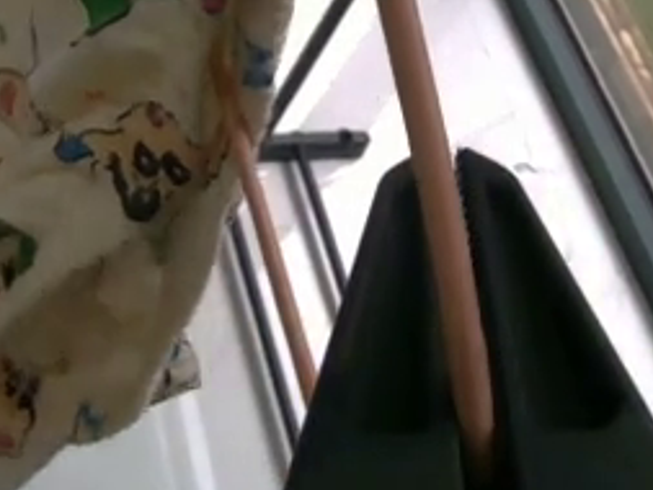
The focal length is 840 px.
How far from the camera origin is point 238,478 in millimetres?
1087

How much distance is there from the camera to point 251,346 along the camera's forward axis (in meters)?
1.172

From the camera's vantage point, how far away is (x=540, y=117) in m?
1.650

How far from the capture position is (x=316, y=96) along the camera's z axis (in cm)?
144.4

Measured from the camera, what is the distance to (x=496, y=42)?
1708 mm
